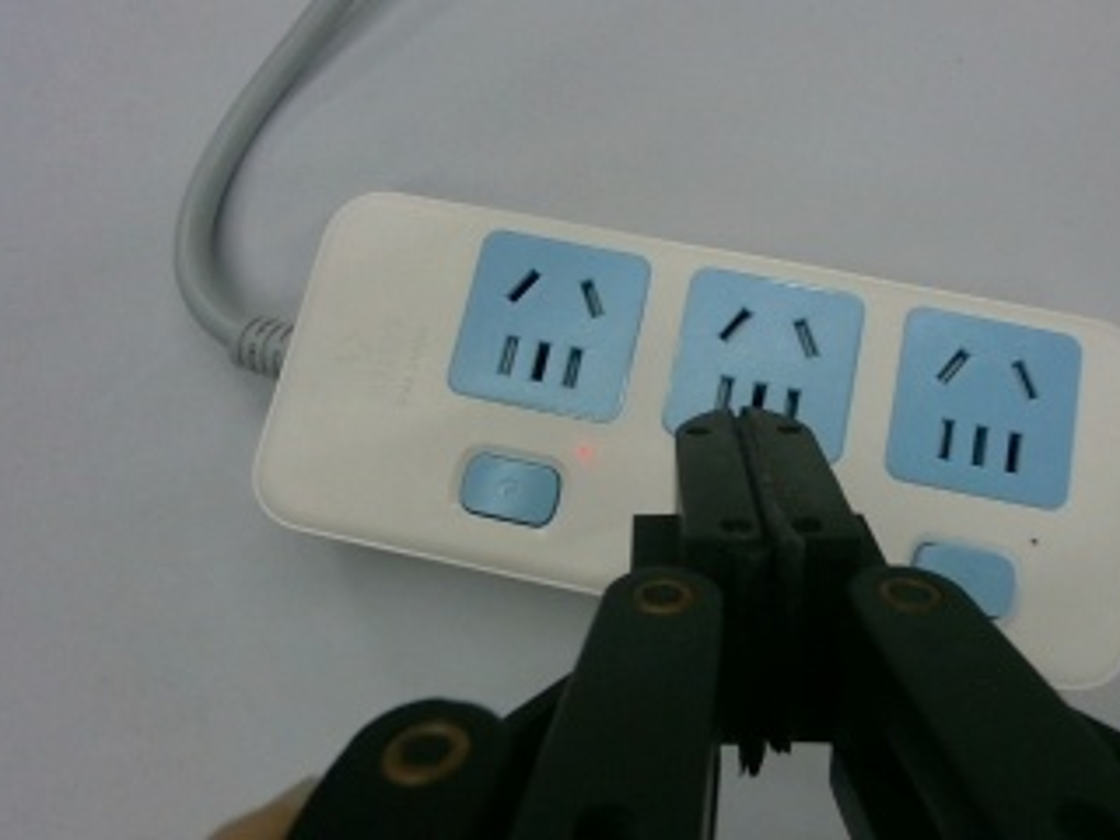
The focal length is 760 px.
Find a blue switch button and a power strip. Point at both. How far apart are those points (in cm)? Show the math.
Blue switch button: at (509, 488), depth ≈ 14.2 cm
Power strip: at (512, 344), depth ≈ 14.8 cm
Offset across the image ≈ 2.7 cm
Depth offset = 14.8 − 14.2 = 0.6 cm
Total distance = √(offset across the image² + depth offset²) = √(2.7² + 0.6²) = 2.8 cm
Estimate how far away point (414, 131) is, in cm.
19.0
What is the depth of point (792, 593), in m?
0.078
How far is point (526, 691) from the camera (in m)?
0.162
